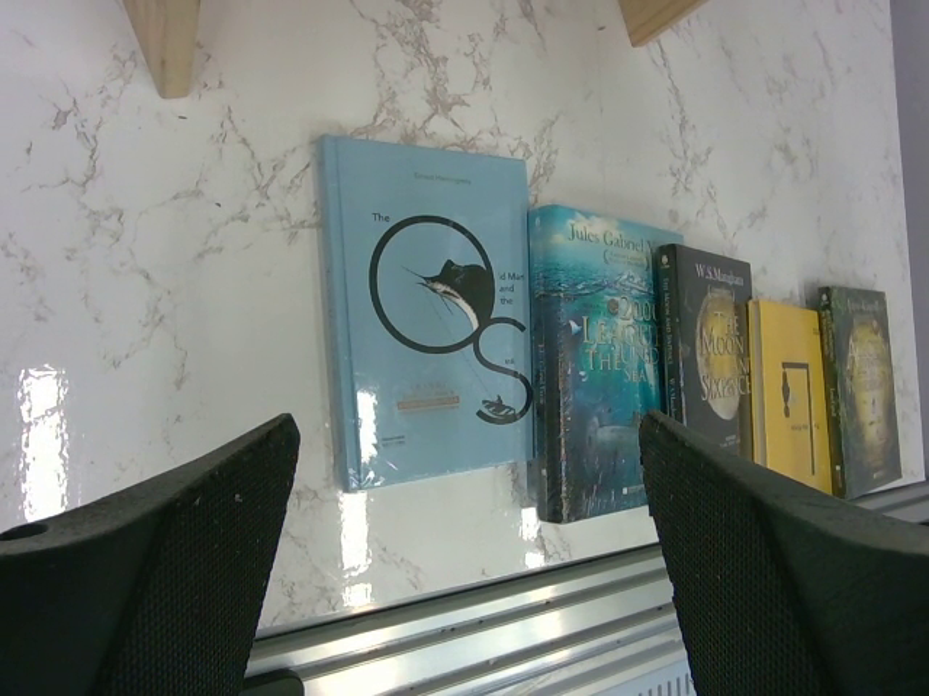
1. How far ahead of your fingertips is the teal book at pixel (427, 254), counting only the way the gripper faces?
About 20 cm along the axis.
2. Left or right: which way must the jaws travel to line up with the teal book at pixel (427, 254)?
Pretty sure it's left.
